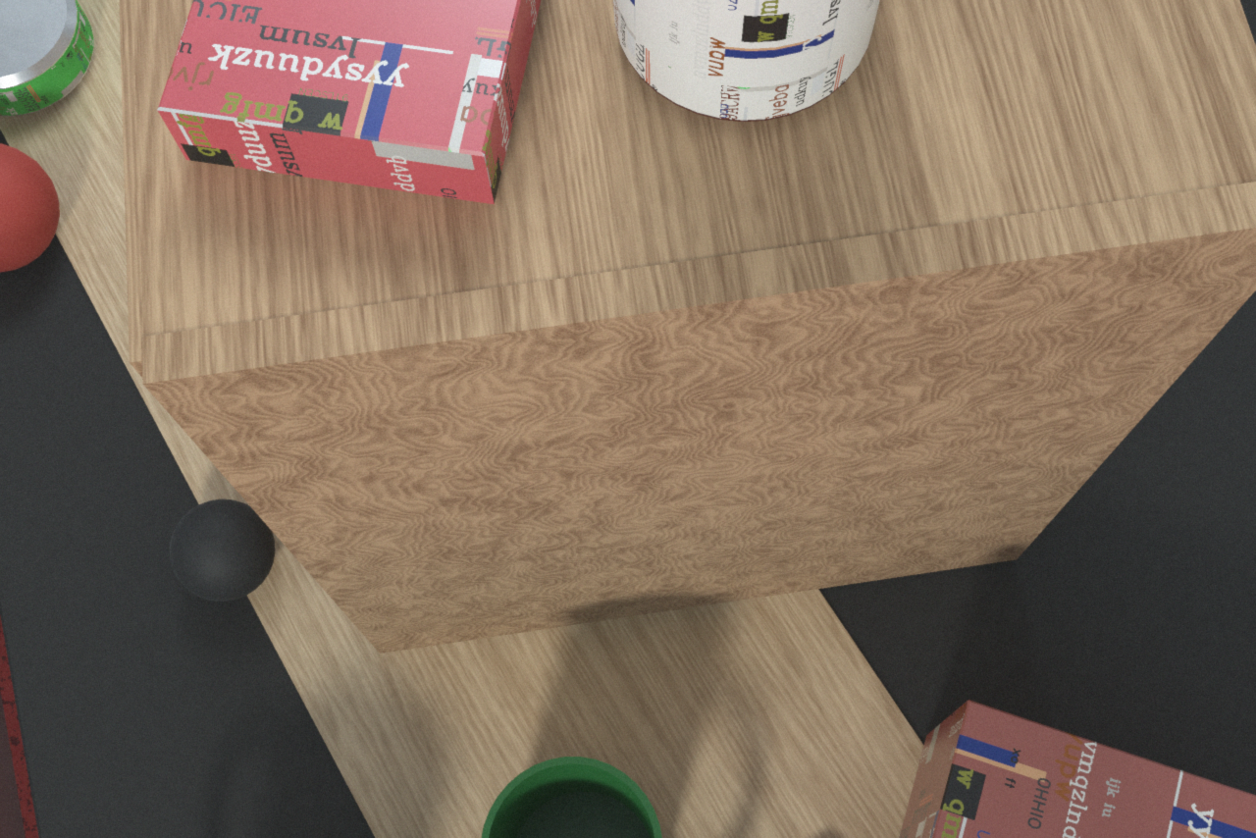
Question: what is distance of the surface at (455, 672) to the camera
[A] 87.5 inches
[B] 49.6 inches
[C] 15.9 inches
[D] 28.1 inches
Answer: [D] 28.1 inches

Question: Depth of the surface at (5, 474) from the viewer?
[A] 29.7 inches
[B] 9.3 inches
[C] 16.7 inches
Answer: [A] 29.7 inches

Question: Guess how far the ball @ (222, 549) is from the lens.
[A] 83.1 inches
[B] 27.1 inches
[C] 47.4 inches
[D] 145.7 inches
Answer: [B] 27.1 inches

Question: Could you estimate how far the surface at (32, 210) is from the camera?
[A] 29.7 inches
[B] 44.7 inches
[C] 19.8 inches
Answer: [A] 29.7 inches

